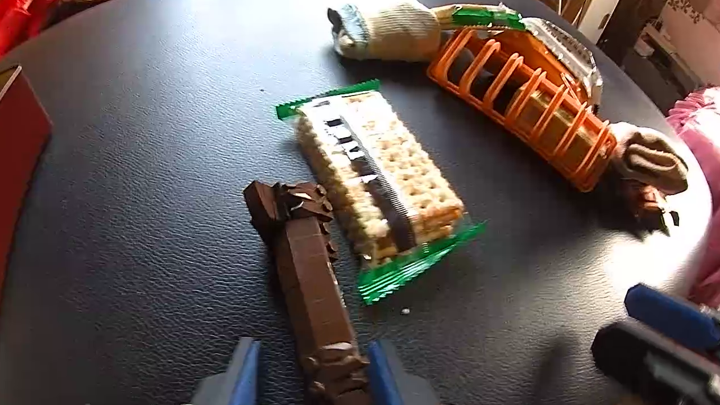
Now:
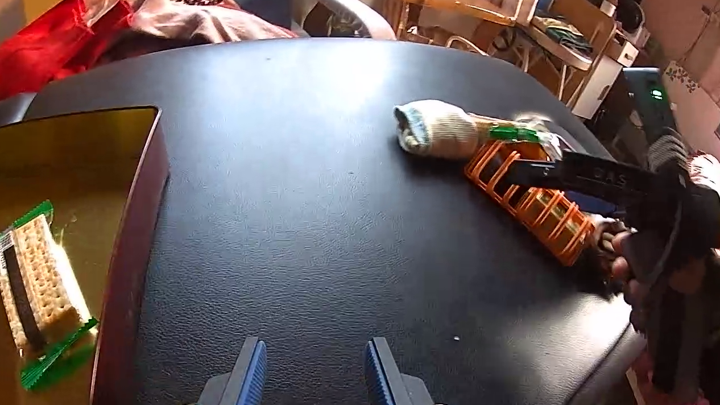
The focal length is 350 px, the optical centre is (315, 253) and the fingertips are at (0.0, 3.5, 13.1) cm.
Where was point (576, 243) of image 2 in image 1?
[595, 158]
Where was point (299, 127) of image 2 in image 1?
[217, 54]
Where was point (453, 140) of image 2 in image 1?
[404, 34]
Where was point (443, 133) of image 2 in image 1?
[389, 27]
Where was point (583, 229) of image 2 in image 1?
[601, 140]
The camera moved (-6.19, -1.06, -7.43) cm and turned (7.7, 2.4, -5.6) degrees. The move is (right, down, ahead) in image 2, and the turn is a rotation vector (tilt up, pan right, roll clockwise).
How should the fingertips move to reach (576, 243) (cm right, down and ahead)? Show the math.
In image 1: (595, 158)
Lens distortion: too large to triangulate
Depth ≈ 24.5 cm
Right of the camera ≈ 23.1 cm
Down from the camera ≈ -0.9 cm
From the fingertips = (right, down, depth) − fingertips = (23.1, -0.9, 24.5) − (0.0, 3.5, 13.1) = (23.1, -4.4, 11.4) cm
Between the fingers? no
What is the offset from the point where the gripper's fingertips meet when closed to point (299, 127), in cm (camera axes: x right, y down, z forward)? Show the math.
In image 1: (217, 54)
Lens distortion: too large to triangulate
Depth ≈ 31.1 cm
Right of the camera ≈ -1.5 cm
Down from the camera ≈ -11.7 cm
From the fingertips = (right, down, depth) − fingertips = (-1.5, -11.7, 31.1) − (0.0, 3.5, 13.1) = (-1.5, -15.2, 18.0) cm
Between the fingers? no
